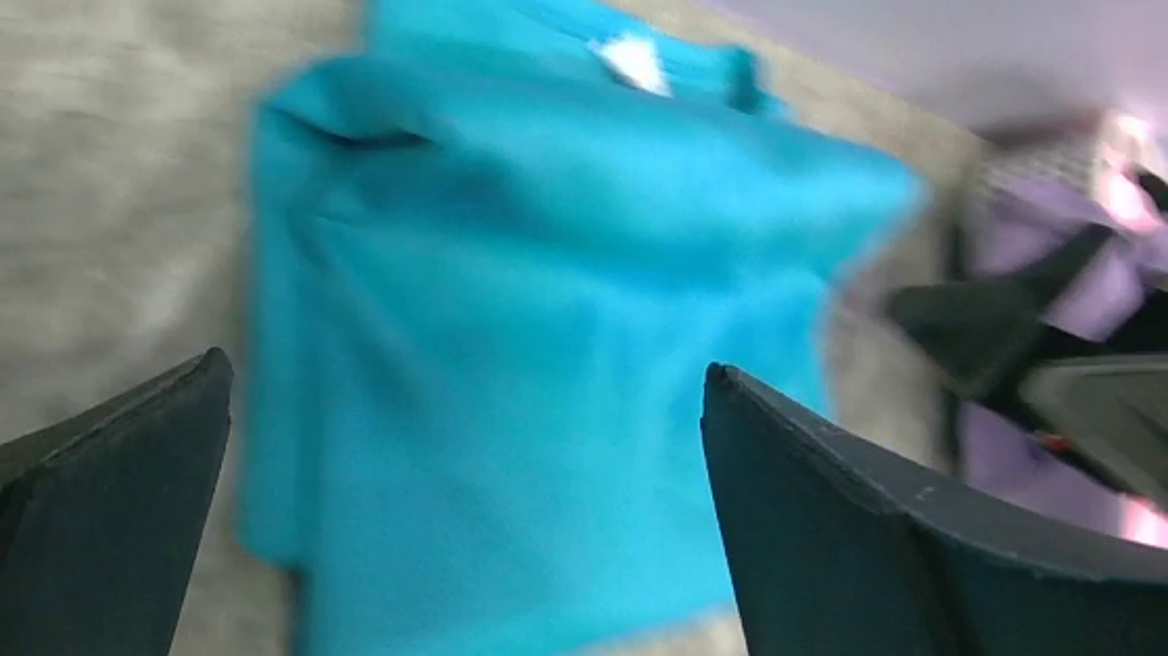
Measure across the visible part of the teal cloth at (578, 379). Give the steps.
Real size ≈ 15.2 cm
Edge pixels: (569, 653), (590, 77)
Size in the image = √((590 - 569)² + (653 - 77)²) = 576 px
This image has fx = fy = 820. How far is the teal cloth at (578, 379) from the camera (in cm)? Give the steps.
Depth = focal length · real size / size in the image = 820 · 15.2 / 576 = 21.6 cm
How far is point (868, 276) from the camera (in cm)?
45.1
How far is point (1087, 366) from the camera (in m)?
0.28
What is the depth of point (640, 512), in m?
0.24
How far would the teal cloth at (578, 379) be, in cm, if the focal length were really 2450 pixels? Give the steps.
Depth = focal length · real size / size in the image = 2450 · 15.2 / 576 = 64.7 cm
